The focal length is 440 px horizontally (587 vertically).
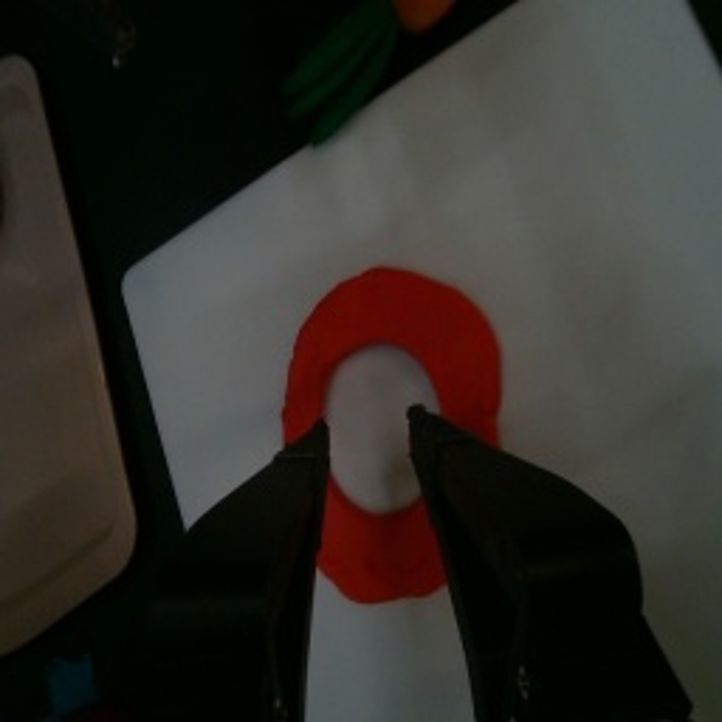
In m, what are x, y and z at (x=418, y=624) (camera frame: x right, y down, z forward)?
(0.025, 0.088, 0.198)

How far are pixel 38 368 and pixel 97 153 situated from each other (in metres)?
0.095

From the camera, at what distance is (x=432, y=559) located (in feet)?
0.645

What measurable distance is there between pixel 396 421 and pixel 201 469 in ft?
0.321

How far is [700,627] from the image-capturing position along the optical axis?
18.0 cm

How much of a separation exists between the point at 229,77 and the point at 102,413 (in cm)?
14.9

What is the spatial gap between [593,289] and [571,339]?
0.066 ft

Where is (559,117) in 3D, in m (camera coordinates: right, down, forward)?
(0.093, -0.088, 0.207)

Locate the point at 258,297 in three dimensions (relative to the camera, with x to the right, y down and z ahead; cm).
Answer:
(-5.2, -2.5, 22.1)

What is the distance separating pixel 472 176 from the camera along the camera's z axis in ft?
0.690

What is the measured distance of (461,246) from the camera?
208 millimetres

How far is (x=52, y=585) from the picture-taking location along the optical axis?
0.225 meters

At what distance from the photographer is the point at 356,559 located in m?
0.203

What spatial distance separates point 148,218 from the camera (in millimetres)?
237

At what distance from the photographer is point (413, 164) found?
0.706 feet

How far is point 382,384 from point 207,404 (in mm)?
88

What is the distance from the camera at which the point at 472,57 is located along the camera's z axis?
21.4 centimetres
